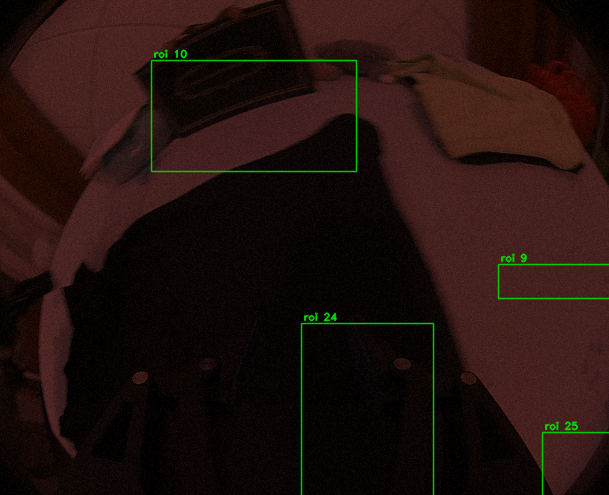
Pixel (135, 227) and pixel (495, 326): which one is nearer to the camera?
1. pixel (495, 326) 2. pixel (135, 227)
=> 1.
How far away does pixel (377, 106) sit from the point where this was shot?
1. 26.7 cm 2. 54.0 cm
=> 1.
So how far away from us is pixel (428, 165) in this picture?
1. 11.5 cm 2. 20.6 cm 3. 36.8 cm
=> 2.
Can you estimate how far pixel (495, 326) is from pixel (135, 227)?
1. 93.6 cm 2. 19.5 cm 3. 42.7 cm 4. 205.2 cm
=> 3.
